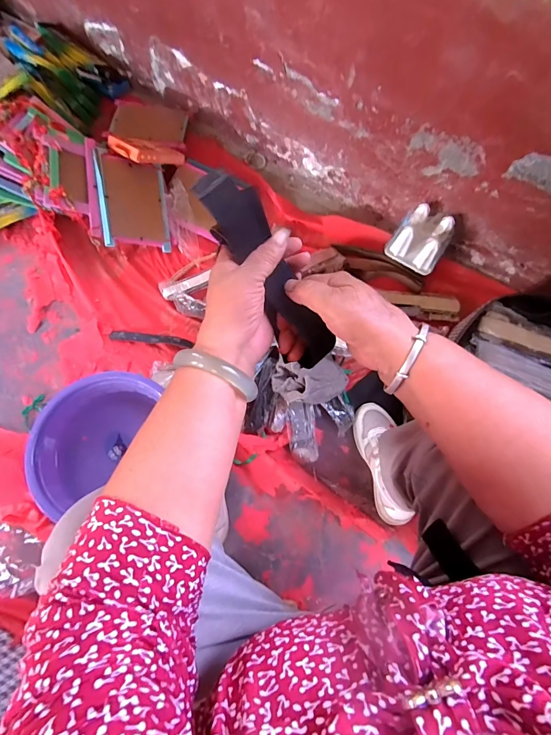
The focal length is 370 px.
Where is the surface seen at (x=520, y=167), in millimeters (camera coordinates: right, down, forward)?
(460, -375, 690)

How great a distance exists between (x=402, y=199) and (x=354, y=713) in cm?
96.9

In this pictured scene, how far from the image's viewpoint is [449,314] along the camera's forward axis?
2.882 ft

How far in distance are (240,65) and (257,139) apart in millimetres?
177

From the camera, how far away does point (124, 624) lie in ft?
0.712

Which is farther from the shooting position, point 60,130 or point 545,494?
point 60,130

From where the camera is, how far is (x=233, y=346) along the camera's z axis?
0.969 ft

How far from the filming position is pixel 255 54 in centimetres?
80.4

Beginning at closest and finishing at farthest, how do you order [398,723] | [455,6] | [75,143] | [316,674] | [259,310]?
[398,723] < [316,674] < [259,310] < [455,6] < [75,143]

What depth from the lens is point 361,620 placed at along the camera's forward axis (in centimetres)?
26.1

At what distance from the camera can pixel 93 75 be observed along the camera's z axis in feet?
3.438

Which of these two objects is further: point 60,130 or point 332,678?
point 60,130

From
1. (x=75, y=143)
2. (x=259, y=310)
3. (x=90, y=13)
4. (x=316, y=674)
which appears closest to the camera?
(x=316, y=674)

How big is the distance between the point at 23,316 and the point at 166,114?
0.669m

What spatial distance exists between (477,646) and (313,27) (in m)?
0.925

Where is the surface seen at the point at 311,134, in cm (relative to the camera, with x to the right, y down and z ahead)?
(8.8, -56.6, 89.4)

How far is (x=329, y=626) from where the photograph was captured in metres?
0.264

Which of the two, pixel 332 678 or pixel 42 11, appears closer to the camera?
pixel 332 678

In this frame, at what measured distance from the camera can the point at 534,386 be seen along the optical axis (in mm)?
665

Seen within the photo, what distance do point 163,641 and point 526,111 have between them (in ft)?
2.801

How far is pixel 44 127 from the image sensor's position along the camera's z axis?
0.825 meters

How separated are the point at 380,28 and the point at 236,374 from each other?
2.298 feet

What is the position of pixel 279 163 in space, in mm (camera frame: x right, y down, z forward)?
(10, -574, 1035)
